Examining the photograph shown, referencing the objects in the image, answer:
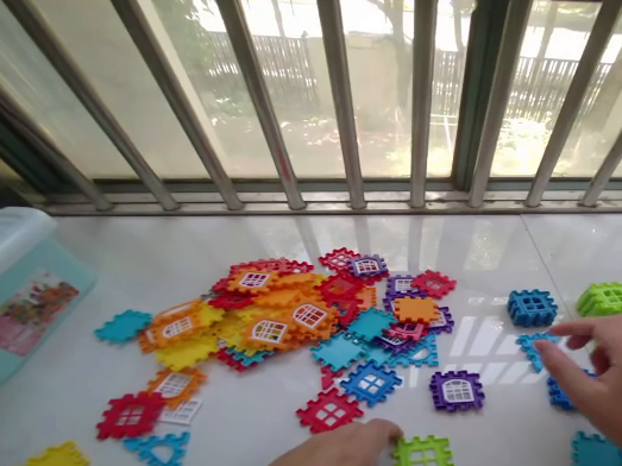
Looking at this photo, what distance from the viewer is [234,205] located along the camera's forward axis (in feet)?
2.233

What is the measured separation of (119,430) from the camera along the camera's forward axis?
0.367 meters

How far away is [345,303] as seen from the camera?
44.7cm

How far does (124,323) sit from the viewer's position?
493 millimetres

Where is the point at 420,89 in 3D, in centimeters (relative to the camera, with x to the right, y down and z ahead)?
(13.7, -22.6, 49.0)

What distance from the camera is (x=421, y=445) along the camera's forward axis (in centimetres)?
28.0

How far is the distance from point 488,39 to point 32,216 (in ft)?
1.926

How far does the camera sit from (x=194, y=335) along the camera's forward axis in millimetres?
436

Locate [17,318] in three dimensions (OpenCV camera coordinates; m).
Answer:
(-0.295, 0.126, 0.471)

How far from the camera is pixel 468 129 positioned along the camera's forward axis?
575 mm

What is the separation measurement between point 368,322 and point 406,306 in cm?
5.2

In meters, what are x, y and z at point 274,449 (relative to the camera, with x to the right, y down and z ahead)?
(-0.039, 0.258, 0.313)

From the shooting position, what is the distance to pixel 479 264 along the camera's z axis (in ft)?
2.436

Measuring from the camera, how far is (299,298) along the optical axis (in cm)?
43.8
